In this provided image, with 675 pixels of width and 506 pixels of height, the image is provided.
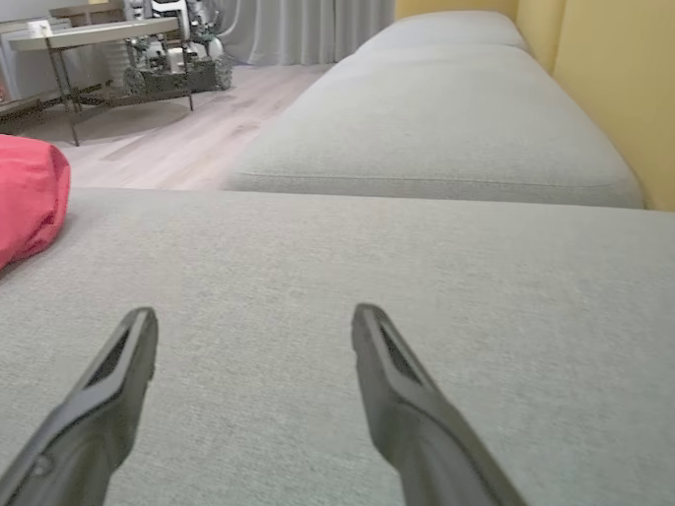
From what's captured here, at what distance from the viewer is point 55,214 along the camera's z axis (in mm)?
411

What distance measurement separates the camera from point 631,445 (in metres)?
0.227

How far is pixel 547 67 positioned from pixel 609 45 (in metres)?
0.655

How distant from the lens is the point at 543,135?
2.366 ft

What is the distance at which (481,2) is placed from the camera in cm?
262.0

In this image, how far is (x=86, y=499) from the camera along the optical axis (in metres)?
0.063

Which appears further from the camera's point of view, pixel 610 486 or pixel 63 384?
pixel 63 384

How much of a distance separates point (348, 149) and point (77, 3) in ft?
10.503

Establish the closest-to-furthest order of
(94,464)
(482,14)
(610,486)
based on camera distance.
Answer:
1. (94,464)
2. (610,486)
3. (482,14)

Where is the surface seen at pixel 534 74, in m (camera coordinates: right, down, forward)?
(0.397, -0.366, 1.104)

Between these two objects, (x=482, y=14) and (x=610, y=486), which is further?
(x=482, y=14)

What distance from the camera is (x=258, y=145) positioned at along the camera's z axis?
2.492 ft

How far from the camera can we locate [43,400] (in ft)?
0.798

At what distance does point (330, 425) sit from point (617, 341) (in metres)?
0.162

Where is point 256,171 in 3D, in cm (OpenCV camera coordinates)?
(-11.7, -11.7, 69.7)

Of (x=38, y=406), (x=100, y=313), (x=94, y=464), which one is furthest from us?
(x=100, y=313)

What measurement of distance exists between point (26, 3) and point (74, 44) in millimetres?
1144

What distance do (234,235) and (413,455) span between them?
1.131 ft

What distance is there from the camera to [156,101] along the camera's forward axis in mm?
2875

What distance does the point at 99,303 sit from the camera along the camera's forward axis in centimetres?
31.6

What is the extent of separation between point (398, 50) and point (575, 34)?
0.426 meters

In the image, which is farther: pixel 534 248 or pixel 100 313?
pixel 534 248

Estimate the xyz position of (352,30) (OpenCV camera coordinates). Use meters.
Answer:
(0.091, -1.619, 3.690)
